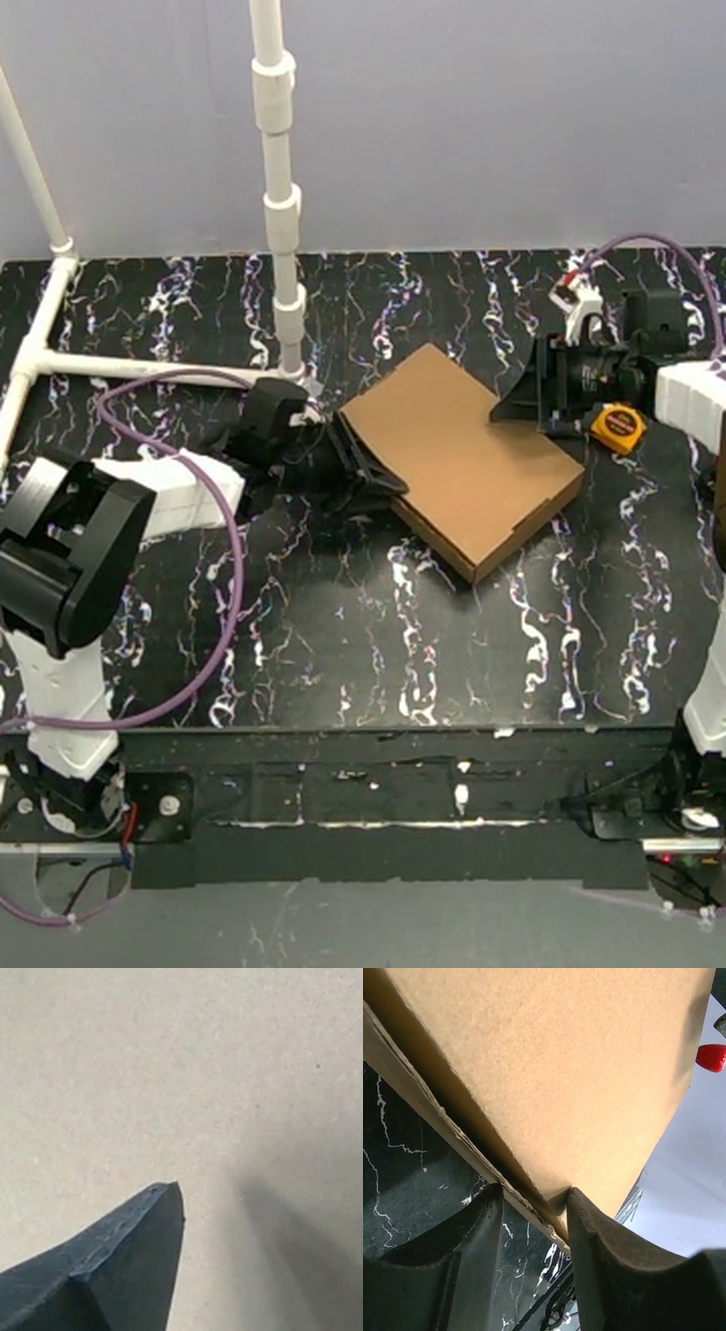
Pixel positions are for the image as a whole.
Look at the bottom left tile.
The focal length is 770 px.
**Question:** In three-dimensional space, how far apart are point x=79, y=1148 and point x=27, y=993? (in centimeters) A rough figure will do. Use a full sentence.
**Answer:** A string stretched from point x=79, y=1148 to point x=27, y=993 would measure 5 cm.

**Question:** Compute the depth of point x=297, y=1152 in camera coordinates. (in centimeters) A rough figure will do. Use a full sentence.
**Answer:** Seen from the camera, point x=297, y=1152 lies at a depth of 16 cm.

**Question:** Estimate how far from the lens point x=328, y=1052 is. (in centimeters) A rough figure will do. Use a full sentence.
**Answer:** The camera sees point x=328, y=1052 at a depth of 15 cm.

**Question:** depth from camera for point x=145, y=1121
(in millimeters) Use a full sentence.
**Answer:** The distance between the lens and point x=145, y=1121 is 195 mm.

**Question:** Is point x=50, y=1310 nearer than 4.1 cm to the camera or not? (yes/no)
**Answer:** no

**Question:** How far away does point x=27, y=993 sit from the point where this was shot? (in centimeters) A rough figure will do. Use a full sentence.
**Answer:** The camera sees point x=27, y=993 at a depth of 24 cm.

